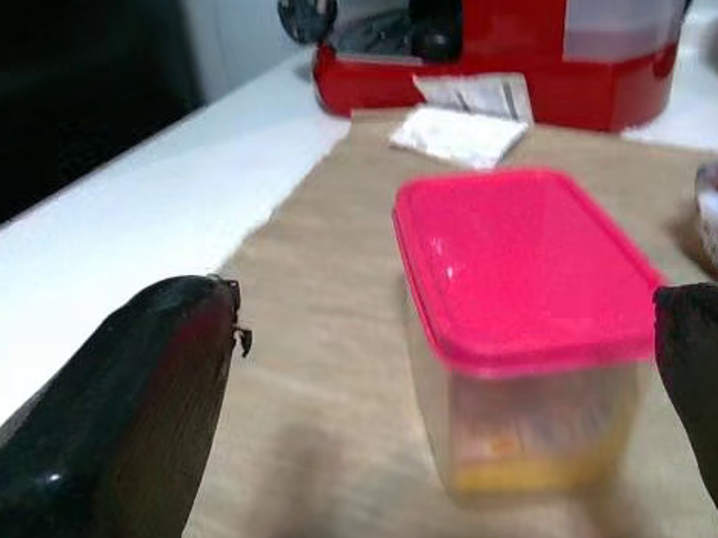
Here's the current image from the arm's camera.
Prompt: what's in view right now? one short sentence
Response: A clear plastic tub with a pink lid, a red appliance, a white packet and brown paper on a white surface, with dark gripper fingers at the edges.

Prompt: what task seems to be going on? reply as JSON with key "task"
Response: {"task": "gripper appears to be reaching for or releasing a plastic tub"}

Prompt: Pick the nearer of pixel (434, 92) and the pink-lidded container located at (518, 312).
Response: Going with the pink-lidded container located at (518, 312).

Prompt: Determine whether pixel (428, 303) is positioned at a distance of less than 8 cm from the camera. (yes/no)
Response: no

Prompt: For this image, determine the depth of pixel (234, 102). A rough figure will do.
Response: It's roughly 50 cm from the lens.

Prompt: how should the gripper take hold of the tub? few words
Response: Grip opposite sides gently, keep it level.

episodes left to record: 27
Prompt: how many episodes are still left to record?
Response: 27 episodes

